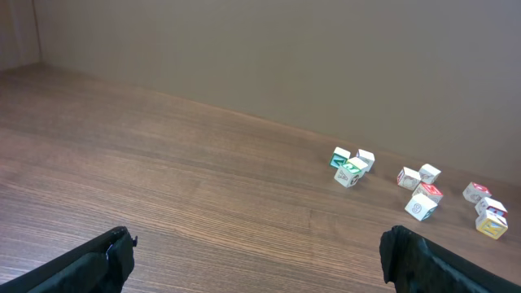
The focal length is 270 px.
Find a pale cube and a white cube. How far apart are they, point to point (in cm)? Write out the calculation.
Pale cube: pixel (476, 191), depth ≈ 51.0 cm
White cube: pixel (420, 207), depth ≈ 41.9 cm
Gap in the image plane ≈ 16.6 cm
Depth gap = 51.0 - 41.9 = 9.1 cm
Distance = sqrt(gap in the image plane^2 + depth gap^2) = sqrt(16.6^2 + 9.1^2) = 18.9 cm
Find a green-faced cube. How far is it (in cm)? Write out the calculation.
Pixel: (348, 175)
Edge pixels: (341, 183), (354, 165)
Size in pixels = sqrt((354 - 341)^2 + (183 - 165)^2) = 22 px
True size ≈ 3.8 cm
Depth = focal length * true size / size in pixels = 270 * 3.8 / 22 = 46.6 cm
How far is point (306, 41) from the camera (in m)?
0.54
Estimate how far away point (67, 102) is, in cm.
47.4
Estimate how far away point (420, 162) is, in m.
0.62
